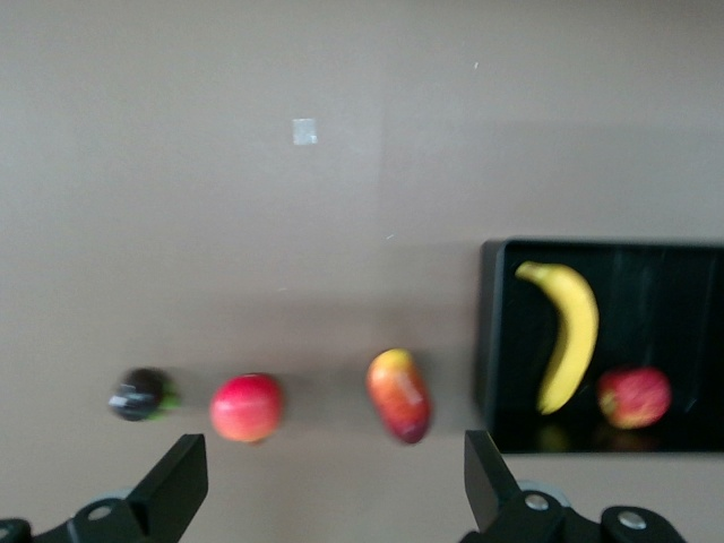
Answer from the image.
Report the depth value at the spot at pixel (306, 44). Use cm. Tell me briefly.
Somewhere near 50.1 centimetres.
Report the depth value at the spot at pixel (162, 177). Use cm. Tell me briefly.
Somewhere near 52.0 centimetres.
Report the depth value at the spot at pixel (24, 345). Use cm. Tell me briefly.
Somewhere near 54.9 centimetres.
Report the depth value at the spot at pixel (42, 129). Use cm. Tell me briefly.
Somewhere near 50.9 centimetres.
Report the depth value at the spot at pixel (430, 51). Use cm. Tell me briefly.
Somewhere near 50.6 centimetres.
